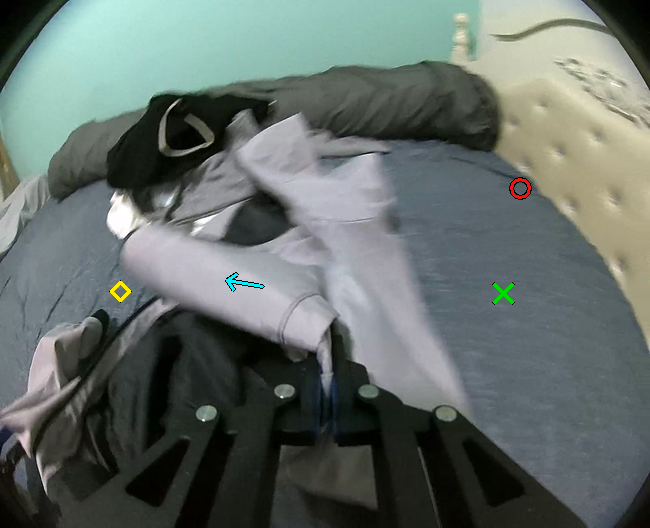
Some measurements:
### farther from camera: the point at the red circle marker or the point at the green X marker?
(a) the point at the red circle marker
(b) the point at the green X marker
a

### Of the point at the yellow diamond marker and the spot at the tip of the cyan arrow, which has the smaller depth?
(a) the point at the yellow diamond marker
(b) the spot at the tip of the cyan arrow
b

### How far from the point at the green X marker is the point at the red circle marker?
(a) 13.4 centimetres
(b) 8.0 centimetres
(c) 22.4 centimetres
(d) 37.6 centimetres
d

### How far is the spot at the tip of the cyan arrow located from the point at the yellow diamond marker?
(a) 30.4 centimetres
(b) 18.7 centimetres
a

